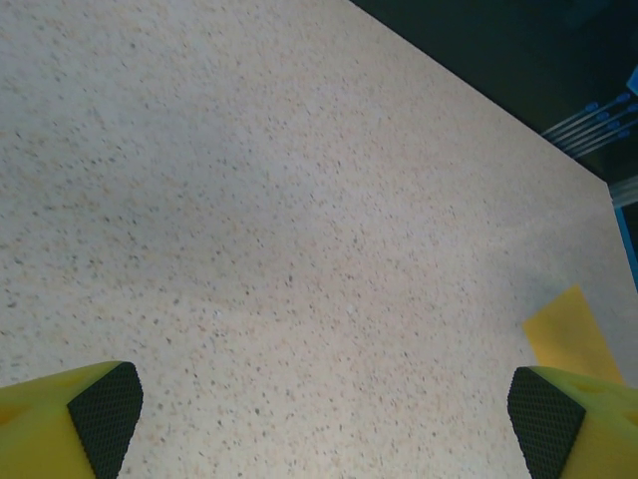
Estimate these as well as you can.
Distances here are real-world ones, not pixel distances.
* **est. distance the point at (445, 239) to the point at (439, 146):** 13.7 cm
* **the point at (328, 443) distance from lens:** 29.7 cm
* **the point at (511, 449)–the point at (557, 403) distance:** 40.7 cm
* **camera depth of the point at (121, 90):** 30.2 cm
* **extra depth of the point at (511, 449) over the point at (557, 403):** 32.7 cm
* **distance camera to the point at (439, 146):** 51.6 cm
